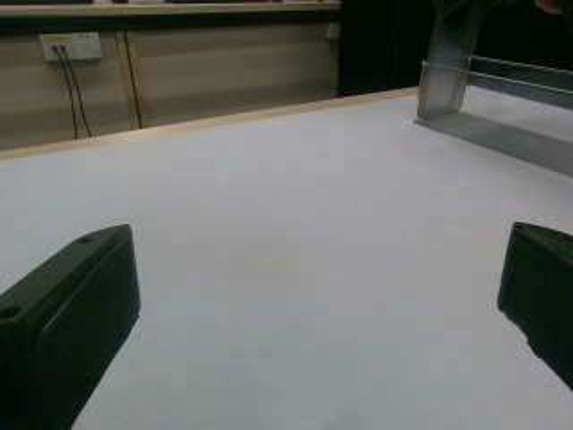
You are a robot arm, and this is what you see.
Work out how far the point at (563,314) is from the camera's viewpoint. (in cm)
Roughly 7.6 cm from the viewpoint.

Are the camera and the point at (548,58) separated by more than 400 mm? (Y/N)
Y.

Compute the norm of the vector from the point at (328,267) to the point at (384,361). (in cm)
That's roughly 7.1 cm.

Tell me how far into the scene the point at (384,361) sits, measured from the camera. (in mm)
The camera is 185 mm from the point at (384,361).

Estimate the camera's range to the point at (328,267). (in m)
That's 0.243 m.

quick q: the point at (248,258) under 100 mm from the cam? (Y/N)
N.

